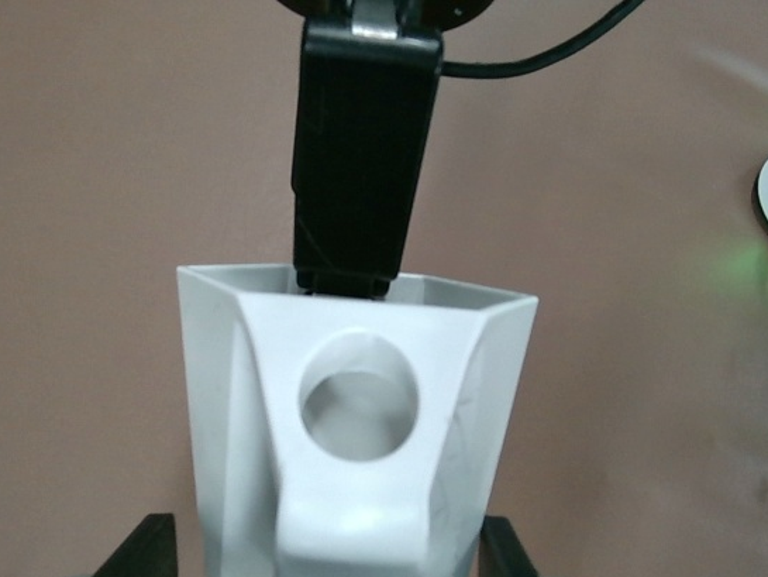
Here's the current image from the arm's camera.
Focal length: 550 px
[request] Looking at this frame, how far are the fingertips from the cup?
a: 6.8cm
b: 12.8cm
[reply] a: 6.8cm
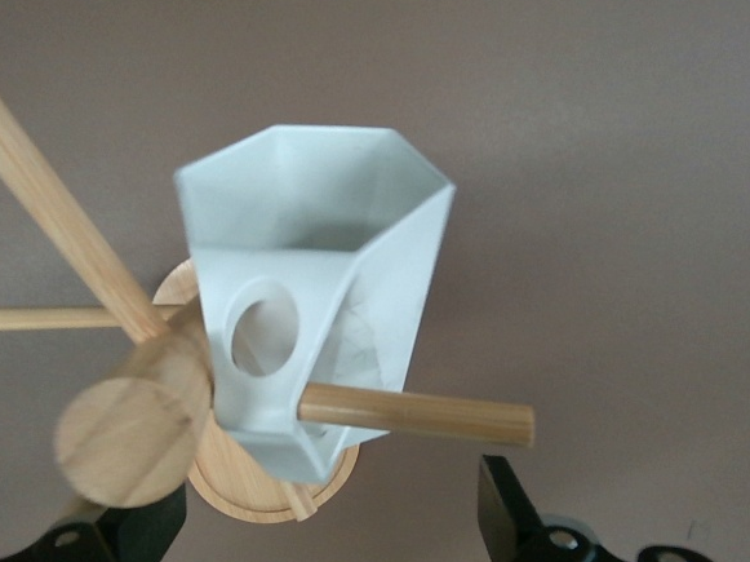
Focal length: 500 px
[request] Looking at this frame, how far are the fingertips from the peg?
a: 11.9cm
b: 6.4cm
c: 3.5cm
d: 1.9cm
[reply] b: 6.4cm
